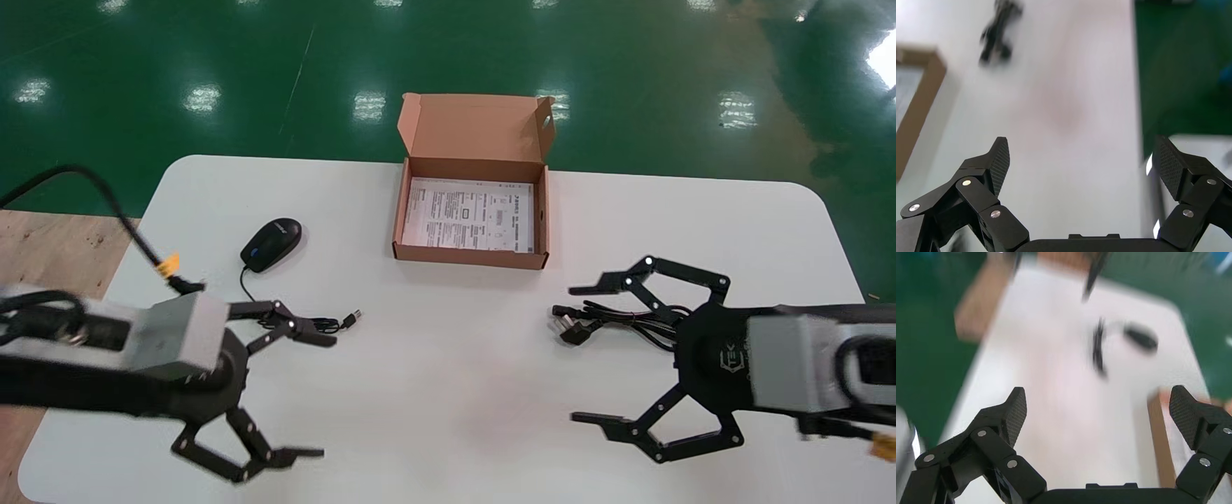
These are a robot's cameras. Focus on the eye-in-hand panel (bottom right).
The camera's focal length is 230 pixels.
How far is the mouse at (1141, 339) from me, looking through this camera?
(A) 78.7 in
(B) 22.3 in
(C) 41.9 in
(B)

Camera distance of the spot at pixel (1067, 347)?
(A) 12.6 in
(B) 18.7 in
(B)

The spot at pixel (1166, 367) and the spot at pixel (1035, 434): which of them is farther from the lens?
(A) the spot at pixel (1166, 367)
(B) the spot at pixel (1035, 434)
(A)

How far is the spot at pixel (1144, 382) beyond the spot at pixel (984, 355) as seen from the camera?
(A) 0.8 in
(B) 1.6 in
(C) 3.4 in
(C)

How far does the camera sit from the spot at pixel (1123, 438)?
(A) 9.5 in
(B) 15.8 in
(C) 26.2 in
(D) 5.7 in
(B)

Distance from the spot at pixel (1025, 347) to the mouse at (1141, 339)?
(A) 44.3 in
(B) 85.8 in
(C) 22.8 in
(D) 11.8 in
(D)

